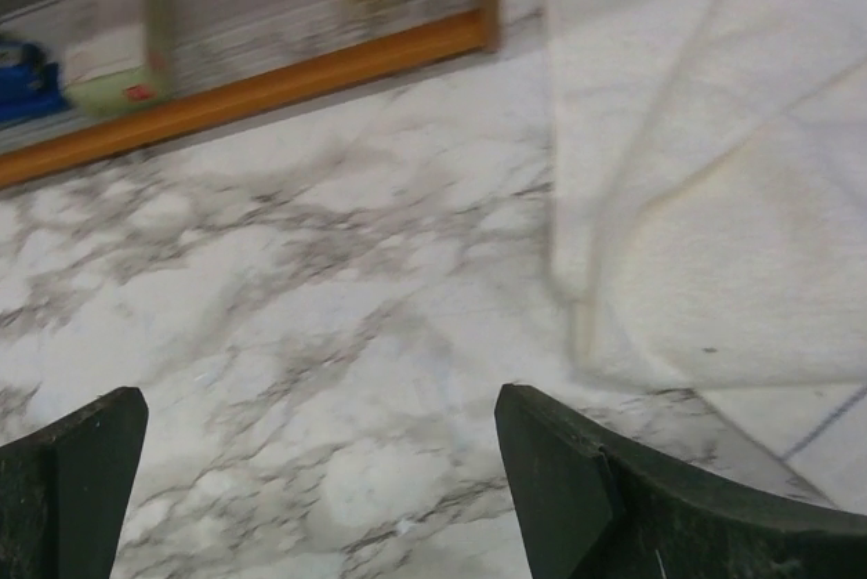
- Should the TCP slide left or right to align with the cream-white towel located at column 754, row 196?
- right
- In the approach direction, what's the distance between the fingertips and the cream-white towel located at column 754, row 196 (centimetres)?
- about 12.5 cm
